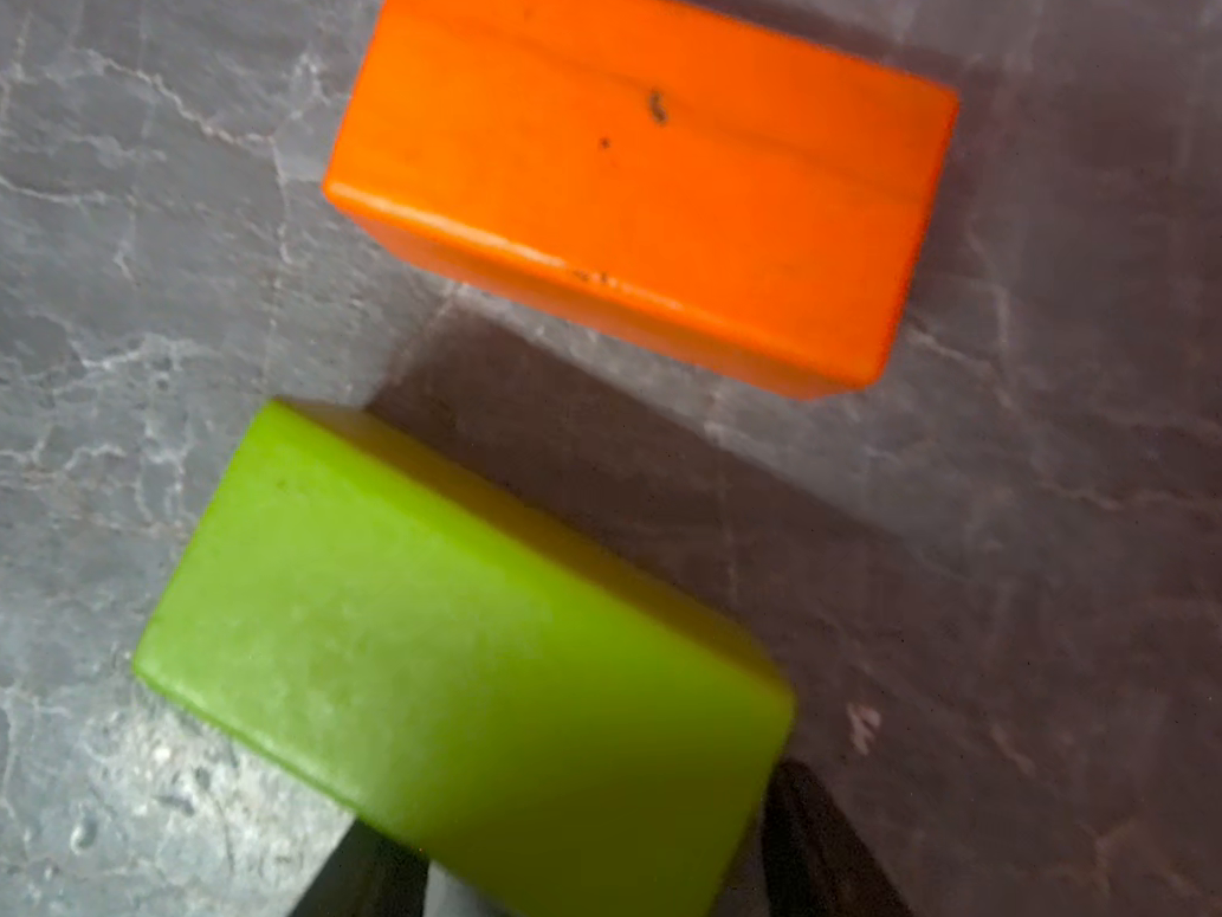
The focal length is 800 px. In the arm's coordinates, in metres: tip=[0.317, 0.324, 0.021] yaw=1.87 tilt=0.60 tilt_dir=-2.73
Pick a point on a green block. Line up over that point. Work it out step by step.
Green block: pixel (460, 696)
Going straight down, the gripper lands at: (592, 823)
Error right in the image: about -0.011 m
Error up in the image: about 0.019 m
Image right, in the arm's axes = (cos(yaw), sin(yaw)) = (cos(1.87), sin(1.87)) = (-0.295, 0.956)
Image up, in the arm's axes = (-sin(yaw), cos(yaw)) = (-0.956, -0.295)
Move = error right * image right + error up * image up = -0.011 * (-0.295, 0.956) + 0.019 * (-0.956, -0.295) = (-0.015, -0.016) m
New position = tip + move = (0.317, 0.324) + (-0.015, -0.016) = (0.302, 0.308) m
Distance to move = sqrt((-0.015)^2 + (-0.016)^2) = 0.022 m
Already lined up (within 0.02 m)? 0.022 >= 0.02, so no
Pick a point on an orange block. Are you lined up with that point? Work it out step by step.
Orange block: pixel (644, 154)
Going straight down, the gripper lands at: (592, 823)
Error right in the image: about 0.006 m
Error up in the image: about 0.068 m
Image right, in the arm's axes = (cos(yaw), sin(yaw)) = (cos(1.87), sin(1.87)) = (-0.295, 0.956)
Image up, in the arm's axes = (-sin(yaw), cos(yaw)) = (-0.956, -0.295)
Move = error right * image right + error up * image up = 0.006 * (-0.295, 0.956) + 0.068 * (-0.956, -0.295) = (-0.067, -0.014) m
New position = tip + move = (0.317, 0.324) + (-0.067, -0.014) = (0.250, 0.310) m
Distance to move = sqrt((-0.067)^2 + (-0.014)^2) = 0.068 m
Lined up (within 0.02 m)? 0.068 >= 0.02, so no
